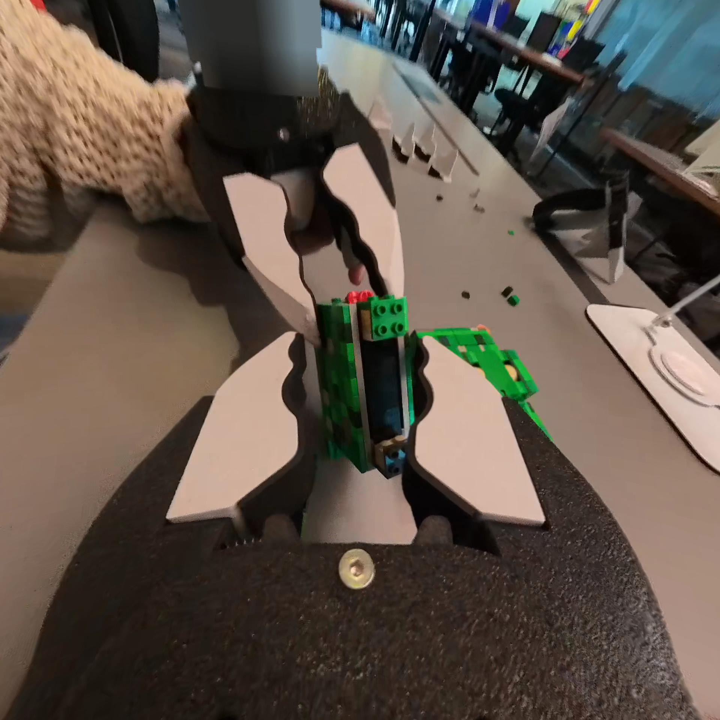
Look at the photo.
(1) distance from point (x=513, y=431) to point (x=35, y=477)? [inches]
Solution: around 8 in
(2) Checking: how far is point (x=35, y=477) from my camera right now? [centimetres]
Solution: around 15 cm
